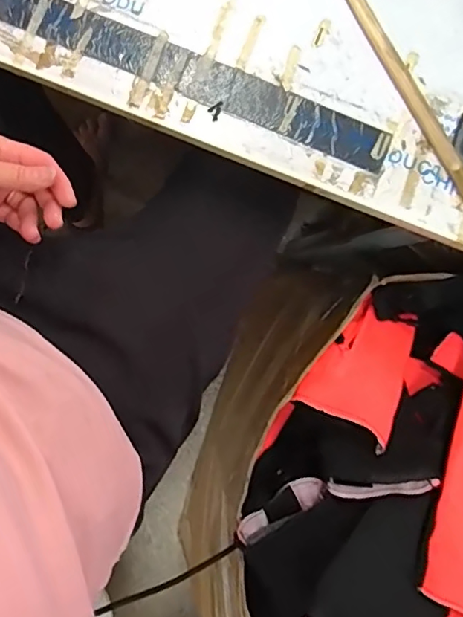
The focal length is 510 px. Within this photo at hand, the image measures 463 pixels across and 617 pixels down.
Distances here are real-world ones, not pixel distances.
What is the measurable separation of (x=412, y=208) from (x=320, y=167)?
0.281 ft

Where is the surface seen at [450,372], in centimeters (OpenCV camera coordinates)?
(25.4, 6.8, 68.1)

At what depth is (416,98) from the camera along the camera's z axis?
1.493 feet

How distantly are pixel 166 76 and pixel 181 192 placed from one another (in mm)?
145

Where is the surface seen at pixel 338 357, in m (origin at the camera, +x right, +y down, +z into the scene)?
(0.115, 0.049, 0.617)

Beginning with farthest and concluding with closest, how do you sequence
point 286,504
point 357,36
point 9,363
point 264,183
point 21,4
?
point 286,504 → point 264,183 → point 357,36 → point 21,4 → point 9,363

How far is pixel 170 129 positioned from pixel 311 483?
395 mm

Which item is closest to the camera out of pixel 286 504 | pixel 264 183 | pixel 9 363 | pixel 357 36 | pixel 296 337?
pixel 9 363

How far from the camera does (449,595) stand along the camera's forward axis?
0.553 meters

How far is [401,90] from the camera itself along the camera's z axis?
0.453m

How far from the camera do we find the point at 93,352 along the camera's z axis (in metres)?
0.450

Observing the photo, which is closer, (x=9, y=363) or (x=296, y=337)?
(x=9, y=363)

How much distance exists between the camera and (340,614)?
578mm

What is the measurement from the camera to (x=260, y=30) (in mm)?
432

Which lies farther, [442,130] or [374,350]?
[374,350]

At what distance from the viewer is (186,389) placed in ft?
1.563

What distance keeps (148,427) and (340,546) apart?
26.7 centimetres

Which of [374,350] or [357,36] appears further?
[374,350]

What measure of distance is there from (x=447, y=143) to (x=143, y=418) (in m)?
0.353

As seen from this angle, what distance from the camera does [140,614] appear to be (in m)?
1.252

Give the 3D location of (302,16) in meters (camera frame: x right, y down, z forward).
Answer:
(0.064, -0.262, 0.438)

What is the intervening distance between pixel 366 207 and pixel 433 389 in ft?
0.989

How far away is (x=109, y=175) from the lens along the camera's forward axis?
38.72 inches
